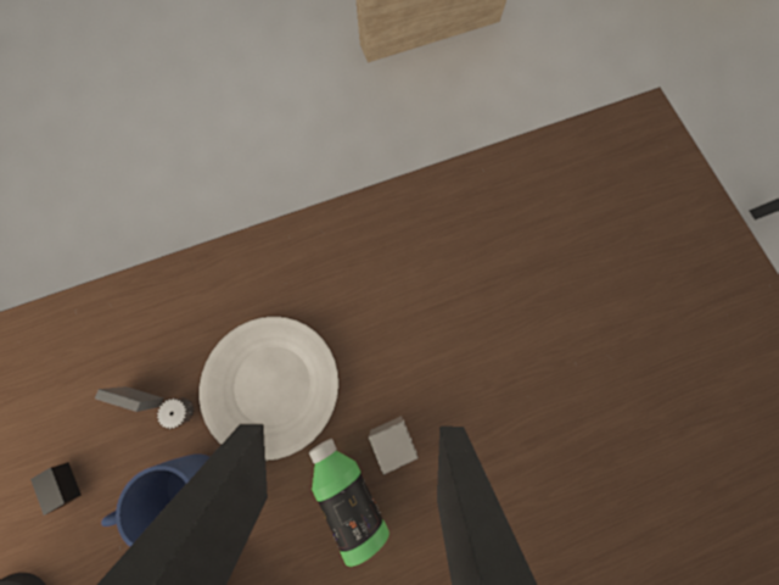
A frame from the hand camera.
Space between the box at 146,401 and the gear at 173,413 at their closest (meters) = 0.011
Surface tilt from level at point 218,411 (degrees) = 18
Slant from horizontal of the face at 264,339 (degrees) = 22
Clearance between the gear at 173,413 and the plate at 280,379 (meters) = 0.018
